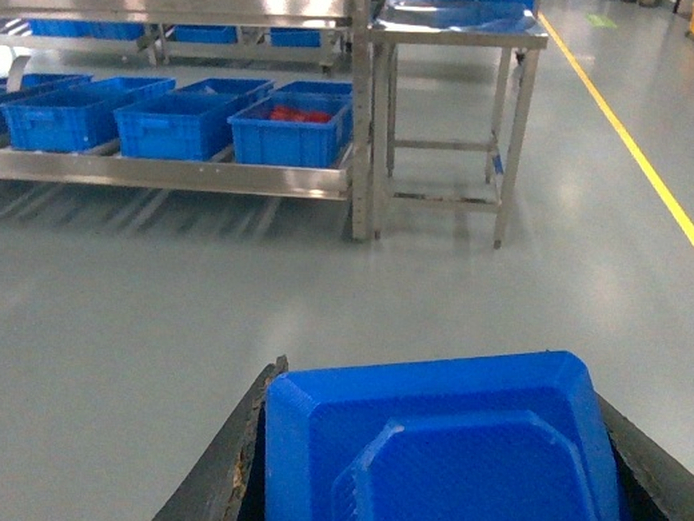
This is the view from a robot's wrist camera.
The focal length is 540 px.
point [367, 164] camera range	193.4 cm.
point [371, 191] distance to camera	209.5 cm.
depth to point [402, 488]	6.2 cm.
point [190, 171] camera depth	189.7 cm.
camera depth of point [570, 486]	6.3 cm.
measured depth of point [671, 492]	6.7 cm.
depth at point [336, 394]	6.8 cm.
